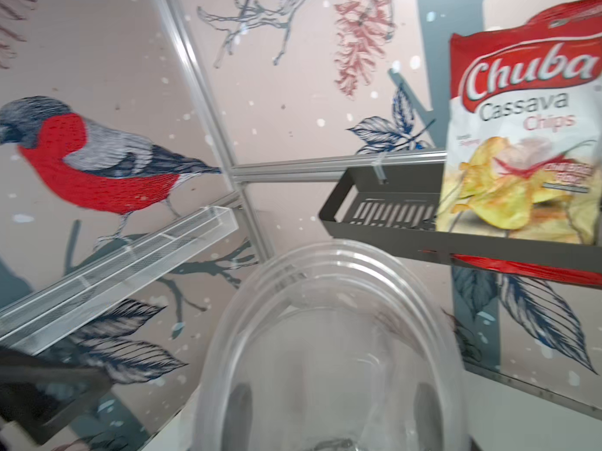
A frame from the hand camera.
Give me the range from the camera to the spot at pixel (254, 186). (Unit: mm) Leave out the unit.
831

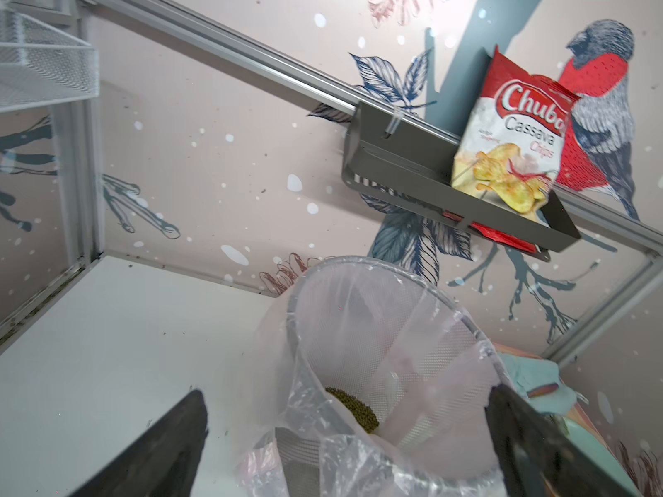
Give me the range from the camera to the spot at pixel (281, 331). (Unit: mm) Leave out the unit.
226

